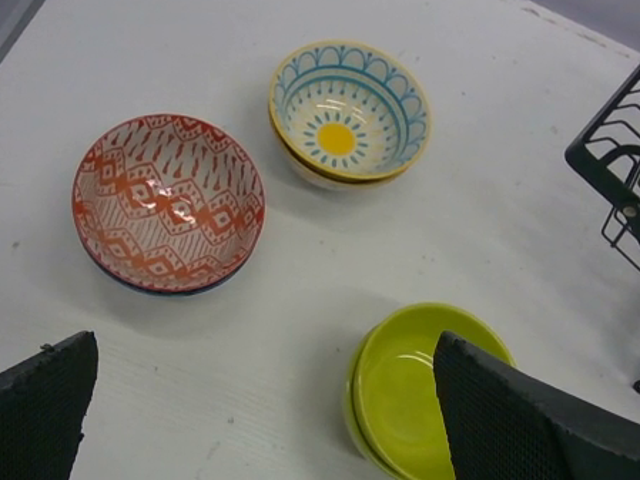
How far is the spot at pixel (577, 376) from where the picture was taken? Answer in inches.
=> 18.1
please estimate depth for the green bowl near (424, 389)
Answer in inches.
=> 15.0
How far back from the lens is the tabletop near (181, 403)? Answer in inches.
=> 14.3
Tell me how far into the scene the spot at pixel (596, 53) sits, measured from the camera. Answer in inches.
=> 24.9
Would you say the spot at pixel (153, 211) lies more than 7 inches from where the camera is?
=> Yes
What's the z-distance of the spot at pixel (191, 342) from the camera? Answer in inches.
=> 15.1
What's the range from the camera to the spot at pixel (405, 460)? Answer in inches.
=> 14.0
Checking: how far is the spot at pixel (151, 124) from my camera right now? Answer in inches.
=> 14.2
